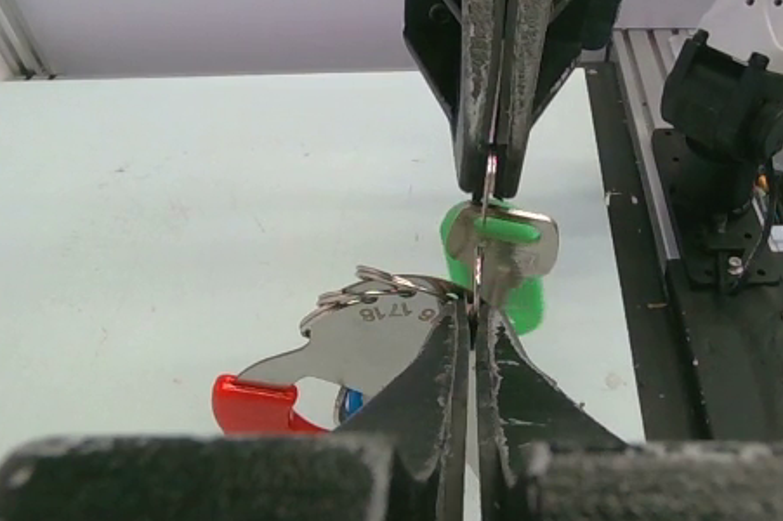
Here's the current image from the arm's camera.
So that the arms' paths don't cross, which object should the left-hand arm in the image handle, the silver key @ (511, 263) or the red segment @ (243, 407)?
the red segment
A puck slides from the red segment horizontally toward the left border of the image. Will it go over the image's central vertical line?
no
